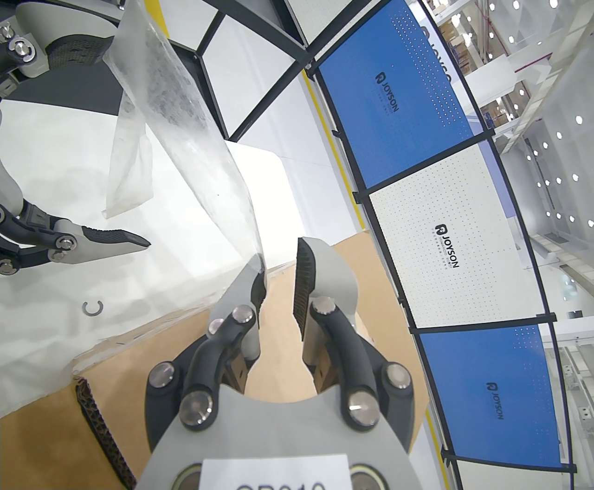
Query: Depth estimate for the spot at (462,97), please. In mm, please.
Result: about 1599 mm
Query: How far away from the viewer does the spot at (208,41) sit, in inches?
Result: about 26.0 in
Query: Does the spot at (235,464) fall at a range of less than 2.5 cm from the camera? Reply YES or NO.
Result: NO
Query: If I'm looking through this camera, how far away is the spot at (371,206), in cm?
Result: about 228.5 cm
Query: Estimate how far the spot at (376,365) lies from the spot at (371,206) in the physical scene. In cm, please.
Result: about 241.7 cm
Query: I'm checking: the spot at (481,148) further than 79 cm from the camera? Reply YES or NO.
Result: YES
